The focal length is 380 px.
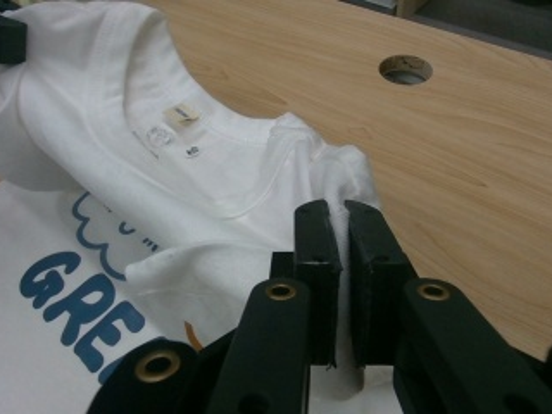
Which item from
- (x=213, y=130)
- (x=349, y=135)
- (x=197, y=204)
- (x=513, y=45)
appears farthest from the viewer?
(x=513, y=45)

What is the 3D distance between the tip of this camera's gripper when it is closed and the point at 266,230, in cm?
3.5

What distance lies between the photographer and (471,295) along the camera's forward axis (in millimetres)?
208

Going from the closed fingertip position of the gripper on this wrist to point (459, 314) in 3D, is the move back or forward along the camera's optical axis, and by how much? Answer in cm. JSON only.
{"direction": "back", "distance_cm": 5.0}

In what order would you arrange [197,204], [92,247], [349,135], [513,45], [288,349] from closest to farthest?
[288,349] → [197,204] → [92,247] → [349,135] → [513,45]

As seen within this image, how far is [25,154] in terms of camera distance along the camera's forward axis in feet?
0.67

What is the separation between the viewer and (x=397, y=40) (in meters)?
0.38

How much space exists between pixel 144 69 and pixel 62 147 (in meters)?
0.06

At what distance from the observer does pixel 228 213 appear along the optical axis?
16.0cm

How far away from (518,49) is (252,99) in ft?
4.72

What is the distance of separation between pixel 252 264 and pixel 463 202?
0.19 meters

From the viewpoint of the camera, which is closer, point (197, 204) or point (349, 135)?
point (197, 204)

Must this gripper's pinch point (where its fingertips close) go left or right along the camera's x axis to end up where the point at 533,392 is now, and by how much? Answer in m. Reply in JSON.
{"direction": "right", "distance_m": 0.016}

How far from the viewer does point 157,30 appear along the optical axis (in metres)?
0.21

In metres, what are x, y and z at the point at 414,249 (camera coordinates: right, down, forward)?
(0.088, 0.027, 0.231)

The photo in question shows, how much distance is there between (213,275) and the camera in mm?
121

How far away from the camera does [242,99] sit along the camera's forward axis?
34.1 cm

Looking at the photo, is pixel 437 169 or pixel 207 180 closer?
pixel 207 180

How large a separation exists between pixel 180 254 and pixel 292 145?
0.217ft

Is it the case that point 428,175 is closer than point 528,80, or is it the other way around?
point 428,175

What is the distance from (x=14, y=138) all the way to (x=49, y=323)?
0.355 ft

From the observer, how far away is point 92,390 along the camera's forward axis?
7.99 inches

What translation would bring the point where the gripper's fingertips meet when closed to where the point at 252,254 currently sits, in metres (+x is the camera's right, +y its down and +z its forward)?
(-0.024, 0.009, 0.010)

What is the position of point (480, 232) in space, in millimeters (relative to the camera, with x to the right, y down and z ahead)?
(132, 16, 232)

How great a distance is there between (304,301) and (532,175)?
262mm

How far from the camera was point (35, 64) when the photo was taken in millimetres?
199

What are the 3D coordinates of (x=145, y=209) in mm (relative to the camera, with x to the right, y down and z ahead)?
(-53, 1, 158)
